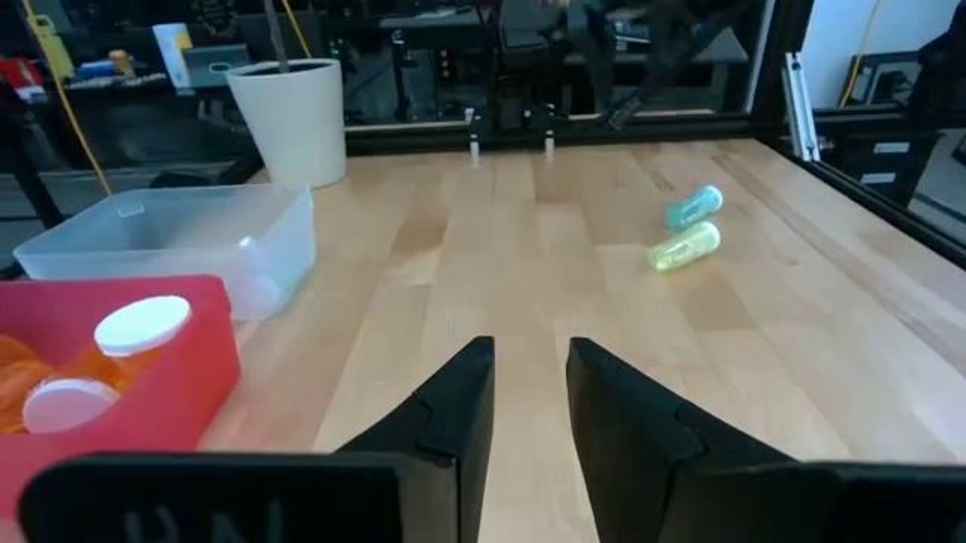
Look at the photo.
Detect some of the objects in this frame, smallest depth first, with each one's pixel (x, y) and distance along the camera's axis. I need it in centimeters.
1. red plastic bin: [171, 406], 23.5 cm
2. orange pill bottle: [133, 337], 24.2 cm
3. orange pill bottle: [12, 350], 28.6 cm
4. clear plastic container: [258, 240], 33.4 cm
5. teal translucent bottle: [701, 239], 38.6 cm
6. teal translucent bottle: [707, 201], 44.2 cm
7. white plant pot: [295, 119], 53.7 cm

